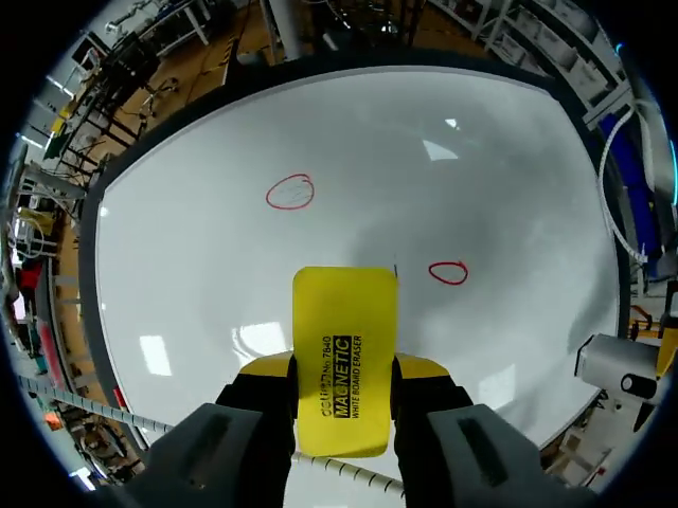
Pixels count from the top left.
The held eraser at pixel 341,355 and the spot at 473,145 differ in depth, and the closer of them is the held eraser at pixel 341,355.
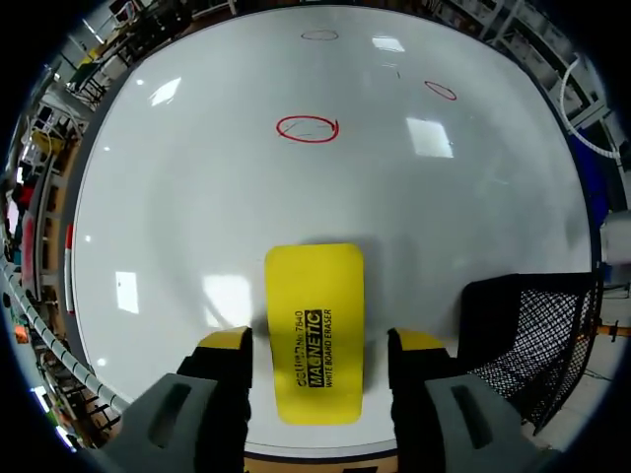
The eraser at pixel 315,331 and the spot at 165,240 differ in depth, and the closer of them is the eraser at pixel 315,331.
